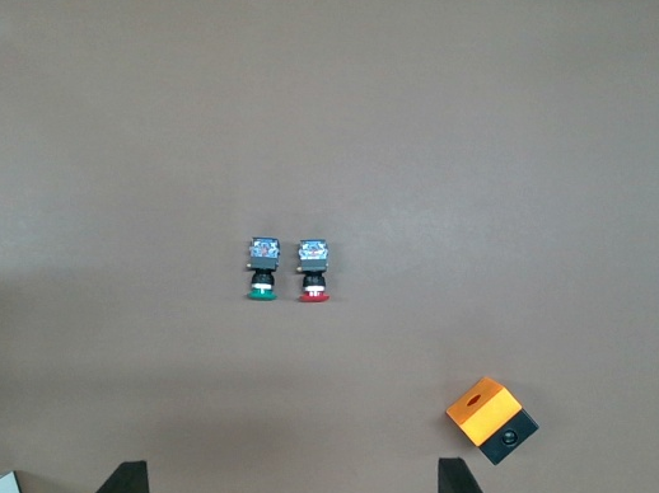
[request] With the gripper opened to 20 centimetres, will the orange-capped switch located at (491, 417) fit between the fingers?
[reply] yep
